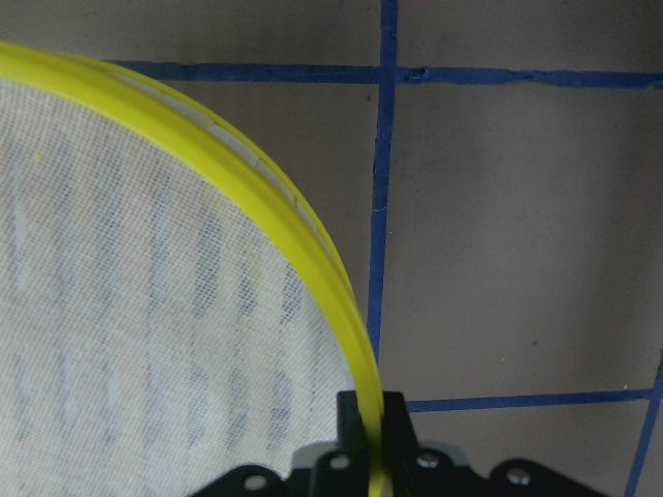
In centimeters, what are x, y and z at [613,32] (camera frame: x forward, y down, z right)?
(29.7, -13.4, 17.3)

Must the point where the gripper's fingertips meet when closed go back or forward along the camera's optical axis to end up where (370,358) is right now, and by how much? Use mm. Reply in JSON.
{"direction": "back", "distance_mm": 42}

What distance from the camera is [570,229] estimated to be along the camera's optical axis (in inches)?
13.14

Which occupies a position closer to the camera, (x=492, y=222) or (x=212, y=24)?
(x=212, y=24)

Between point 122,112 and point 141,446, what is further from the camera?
point 141,446

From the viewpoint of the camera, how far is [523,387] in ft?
1.215

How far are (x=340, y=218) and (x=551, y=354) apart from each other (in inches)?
7.67

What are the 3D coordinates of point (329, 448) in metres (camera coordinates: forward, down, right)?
(0.126, 0.053, -0.001)

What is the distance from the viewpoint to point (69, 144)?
0.451 feet

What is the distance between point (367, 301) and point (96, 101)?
0.255 meters

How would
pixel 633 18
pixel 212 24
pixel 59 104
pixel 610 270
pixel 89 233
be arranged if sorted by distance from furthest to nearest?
pixel 610 270, pixel 633 18, pixel 212 24, pixel 89 233, pixel 59 104

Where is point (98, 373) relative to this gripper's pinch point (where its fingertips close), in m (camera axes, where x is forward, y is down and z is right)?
(0.004, -0.015, -0.092)

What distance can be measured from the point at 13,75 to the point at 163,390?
4.27 inches

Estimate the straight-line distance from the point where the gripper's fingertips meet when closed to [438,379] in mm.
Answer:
215

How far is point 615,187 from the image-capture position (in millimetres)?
328

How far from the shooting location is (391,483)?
0.428 ft

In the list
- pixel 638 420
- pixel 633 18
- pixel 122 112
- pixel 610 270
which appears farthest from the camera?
pixel 638 420

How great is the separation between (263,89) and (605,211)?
0.801 feet

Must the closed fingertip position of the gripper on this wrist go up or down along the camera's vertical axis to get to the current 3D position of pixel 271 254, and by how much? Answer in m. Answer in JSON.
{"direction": "up", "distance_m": 0.056}

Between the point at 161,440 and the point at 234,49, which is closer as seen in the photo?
the point at 161,440

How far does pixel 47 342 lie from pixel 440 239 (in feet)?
0.786

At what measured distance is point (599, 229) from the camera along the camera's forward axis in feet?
1.103

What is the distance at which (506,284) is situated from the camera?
342 mm

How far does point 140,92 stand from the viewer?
0.103 meters

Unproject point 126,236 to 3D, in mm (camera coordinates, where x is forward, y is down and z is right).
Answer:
(150, -4, -64)

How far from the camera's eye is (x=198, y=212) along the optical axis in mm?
143

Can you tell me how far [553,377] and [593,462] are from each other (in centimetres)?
9.8
